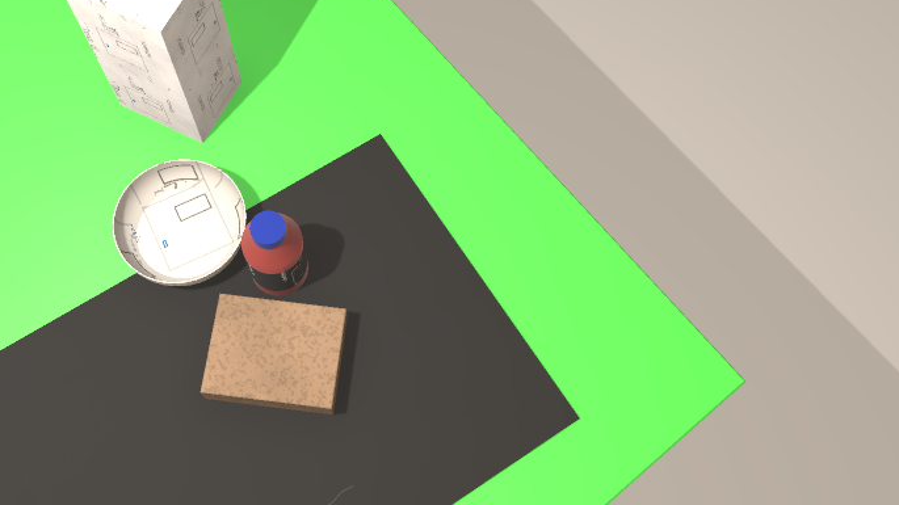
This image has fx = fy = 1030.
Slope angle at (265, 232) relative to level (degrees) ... 0
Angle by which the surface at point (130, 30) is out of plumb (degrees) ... 0
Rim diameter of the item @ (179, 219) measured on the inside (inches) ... 4.7
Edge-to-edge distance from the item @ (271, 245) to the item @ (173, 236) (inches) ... 0.3
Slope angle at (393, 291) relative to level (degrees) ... 0
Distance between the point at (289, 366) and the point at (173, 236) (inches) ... 6.8
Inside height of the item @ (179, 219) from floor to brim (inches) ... 1.2
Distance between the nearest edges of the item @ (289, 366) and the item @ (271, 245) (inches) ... 0.5
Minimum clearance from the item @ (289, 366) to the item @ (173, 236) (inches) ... 0.7
